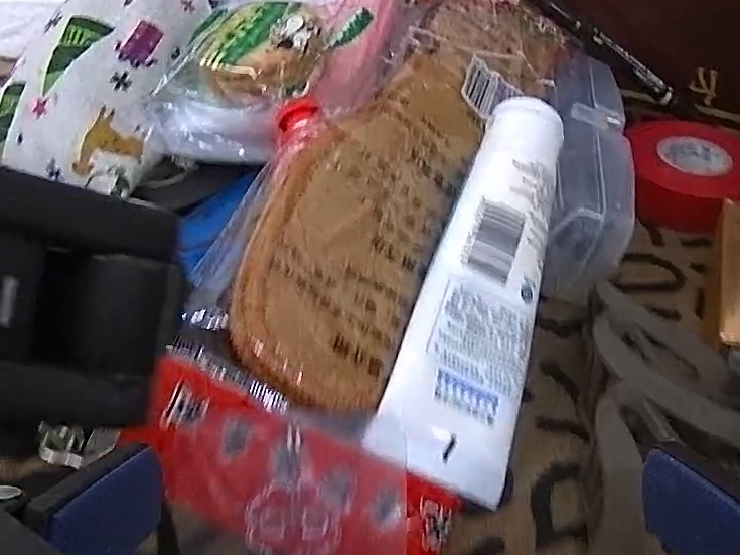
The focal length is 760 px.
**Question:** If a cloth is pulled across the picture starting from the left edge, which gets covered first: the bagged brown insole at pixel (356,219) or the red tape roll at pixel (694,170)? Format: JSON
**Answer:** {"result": "the bagged brown insole"}

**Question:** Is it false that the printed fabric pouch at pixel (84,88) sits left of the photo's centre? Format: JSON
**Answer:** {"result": "no"}

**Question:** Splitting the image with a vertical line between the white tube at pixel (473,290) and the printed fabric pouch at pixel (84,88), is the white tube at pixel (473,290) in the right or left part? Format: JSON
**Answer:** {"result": "right"}

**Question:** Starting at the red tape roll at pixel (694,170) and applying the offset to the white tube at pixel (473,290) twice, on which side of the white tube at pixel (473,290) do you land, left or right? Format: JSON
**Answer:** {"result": "left"}

